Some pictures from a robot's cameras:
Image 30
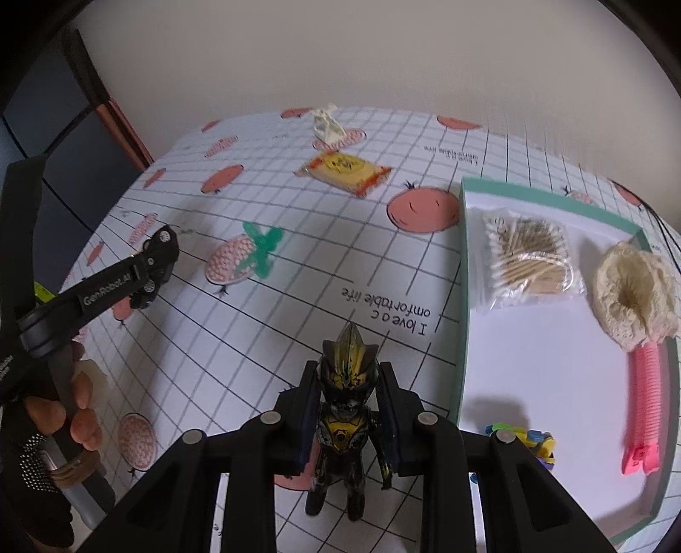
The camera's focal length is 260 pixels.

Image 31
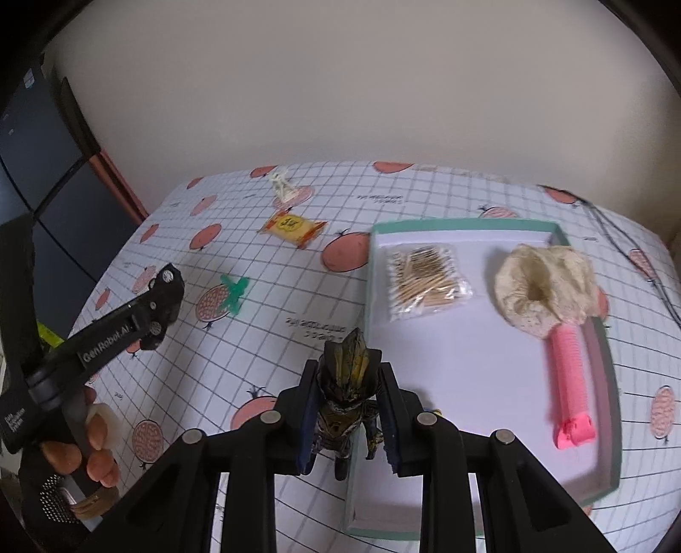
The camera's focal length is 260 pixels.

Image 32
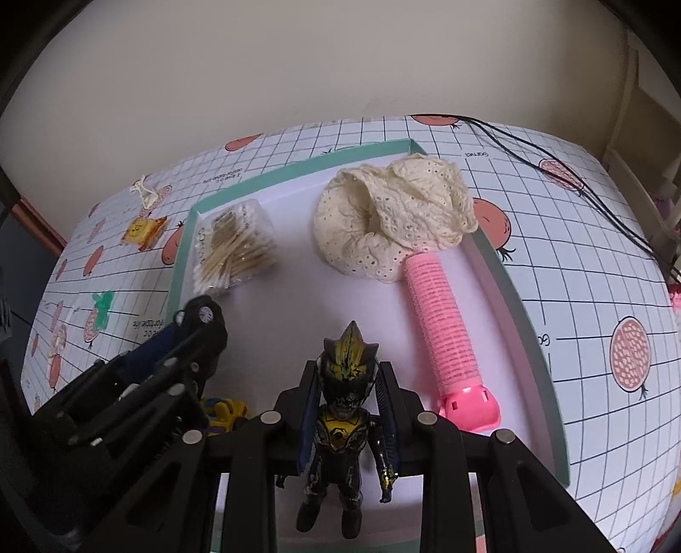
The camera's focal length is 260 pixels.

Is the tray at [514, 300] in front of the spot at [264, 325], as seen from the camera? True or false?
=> true
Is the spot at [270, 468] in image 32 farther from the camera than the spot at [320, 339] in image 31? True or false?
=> false
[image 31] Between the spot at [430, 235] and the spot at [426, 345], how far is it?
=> approximately 0.129 metres
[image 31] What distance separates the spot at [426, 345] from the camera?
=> approximately 0.222 metres
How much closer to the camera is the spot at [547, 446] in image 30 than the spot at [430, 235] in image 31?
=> 0.189 metres
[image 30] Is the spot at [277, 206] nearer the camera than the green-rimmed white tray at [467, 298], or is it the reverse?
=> the green-rimmed white tray at [467, 298]
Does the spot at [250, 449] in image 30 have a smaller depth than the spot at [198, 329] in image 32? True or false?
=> true
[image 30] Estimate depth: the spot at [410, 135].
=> approximately 0.288 metres
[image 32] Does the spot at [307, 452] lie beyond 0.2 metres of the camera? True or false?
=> false
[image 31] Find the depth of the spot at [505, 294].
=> approximately 0.216 metres
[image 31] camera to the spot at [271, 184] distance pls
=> approximately 0.469 metres
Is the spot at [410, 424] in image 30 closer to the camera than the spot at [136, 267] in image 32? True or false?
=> true
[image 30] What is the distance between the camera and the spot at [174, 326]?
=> approximately 0.216 metres
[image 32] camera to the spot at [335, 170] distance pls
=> approximately 0.229 metres
